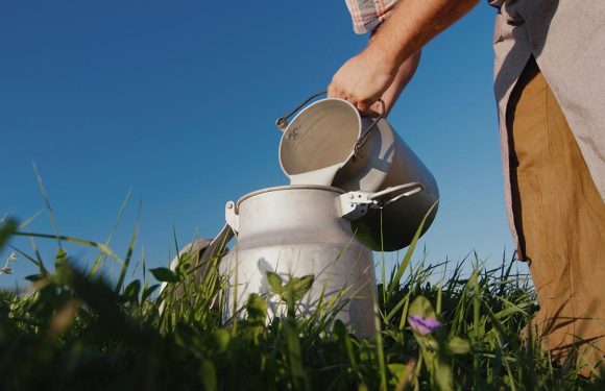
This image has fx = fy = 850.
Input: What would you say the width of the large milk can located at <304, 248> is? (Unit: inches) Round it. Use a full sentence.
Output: Edge to edge, the large milk can located at <304, 248> spans 10 in.
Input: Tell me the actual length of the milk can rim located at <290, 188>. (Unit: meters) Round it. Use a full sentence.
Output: The span of the milk can rim located at <290, 188> along its longest direction is 0.18 m.
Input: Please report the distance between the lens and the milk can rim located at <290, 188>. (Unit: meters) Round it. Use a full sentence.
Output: The milk can rim located at <290, 188> has a depth from the camera of 1.47 m.
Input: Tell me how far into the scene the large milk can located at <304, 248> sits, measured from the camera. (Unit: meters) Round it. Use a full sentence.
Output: In camera coordinates, the large milk can located at <304, 248> has a depth of 1.39 m.
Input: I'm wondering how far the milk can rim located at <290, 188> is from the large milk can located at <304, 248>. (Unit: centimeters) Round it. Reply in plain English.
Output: Straight-line distance, the large milk can located at <304, 248> to the milk can rim located at <290, 188>: 13 cm.
